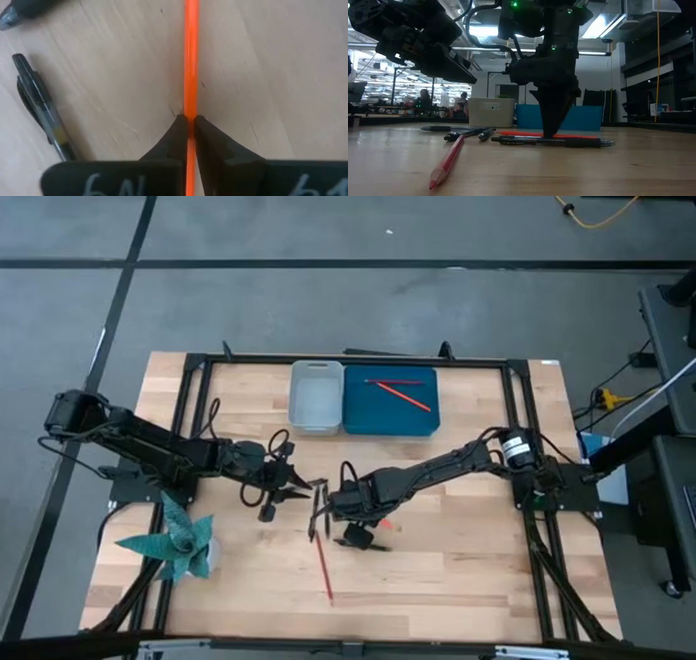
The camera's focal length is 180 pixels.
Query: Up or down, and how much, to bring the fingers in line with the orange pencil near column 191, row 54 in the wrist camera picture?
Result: That's 44 mm up, gripper frame.
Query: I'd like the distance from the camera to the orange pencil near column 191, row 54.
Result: Roughly 96 mm from the viewpoint.
